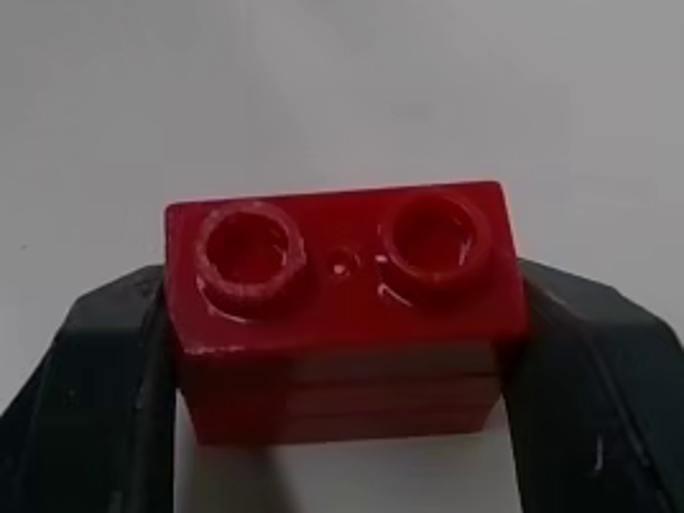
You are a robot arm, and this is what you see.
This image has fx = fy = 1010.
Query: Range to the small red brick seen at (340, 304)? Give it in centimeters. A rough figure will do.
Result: 9 cm
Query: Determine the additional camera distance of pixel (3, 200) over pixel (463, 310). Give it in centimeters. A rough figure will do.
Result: 5 cm
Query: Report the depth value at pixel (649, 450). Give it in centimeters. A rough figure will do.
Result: 7 cm
